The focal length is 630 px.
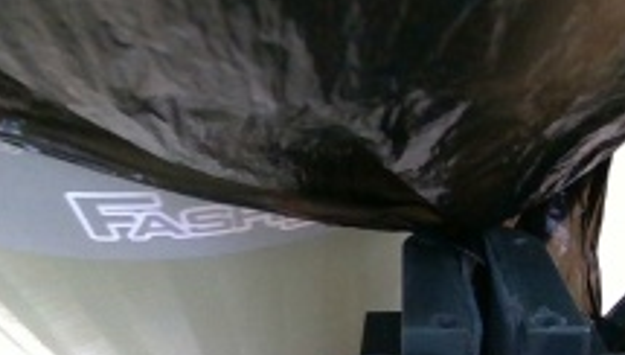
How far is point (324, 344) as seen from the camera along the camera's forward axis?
0.475 ft

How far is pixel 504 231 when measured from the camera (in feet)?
0.313

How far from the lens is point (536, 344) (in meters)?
0.070

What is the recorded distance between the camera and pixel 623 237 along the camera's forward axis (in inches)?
7.57

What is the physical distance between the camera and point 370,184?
81 mm

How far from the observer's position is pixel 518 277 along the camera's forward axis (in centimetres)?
8.1

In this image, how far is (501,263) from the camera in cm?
8.6
